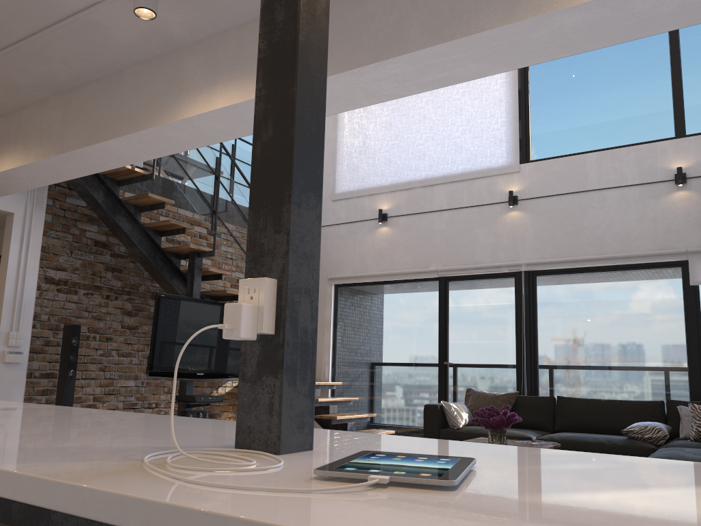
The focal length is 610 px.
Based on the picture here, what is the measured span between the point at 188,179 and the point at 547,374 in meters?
4.26

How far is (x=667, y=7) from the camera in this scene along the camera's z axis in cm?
226

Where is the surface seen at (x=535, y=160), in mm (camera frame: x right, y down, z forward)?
(2134, -1287, 6995)

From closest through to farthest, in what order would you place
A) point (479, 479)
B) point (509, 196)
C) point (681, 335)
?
point (479, 479) < point (681, 335) < point (509, 196)

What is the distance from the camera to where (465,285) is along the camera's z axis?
286 inches

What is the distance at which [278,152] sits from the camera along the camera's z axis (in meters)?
1.11

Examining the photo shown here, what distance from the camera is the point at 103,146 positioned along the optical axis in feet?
12.6

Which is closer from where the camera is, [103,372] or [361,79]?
[361,79]

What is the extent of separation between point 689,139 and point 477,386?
3.41 metres

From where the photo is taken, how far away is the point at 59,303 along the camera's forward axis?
5632 mm

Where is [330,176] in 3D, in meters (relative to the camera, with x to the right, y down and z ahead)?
(-0.27, -1.35, 8.51)

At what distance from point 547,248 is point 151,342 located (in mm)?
4257

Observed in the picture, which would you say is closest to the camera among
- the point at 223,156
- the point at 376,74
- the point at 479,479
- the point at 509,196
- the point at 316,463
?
the point at 479,479

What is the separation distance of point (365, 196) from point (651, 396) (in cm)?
415

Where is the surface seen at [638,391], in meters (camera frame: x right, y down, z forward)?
(2.89, 1.19, 6.09)

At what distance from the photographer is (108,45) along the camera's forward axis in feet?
11.4

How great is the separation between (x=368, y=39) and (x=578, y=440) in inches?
153

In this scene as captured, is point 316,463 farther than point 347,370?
No

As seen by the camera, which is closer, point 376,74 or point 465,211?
point 376,74

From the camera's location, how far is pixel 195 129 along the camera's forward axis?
11.6 feet

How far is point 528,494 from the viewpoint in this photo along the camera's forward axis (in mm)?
725

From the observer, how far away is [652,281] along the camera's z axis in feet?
20.2

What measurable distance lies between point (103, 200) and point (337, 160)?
3.69m
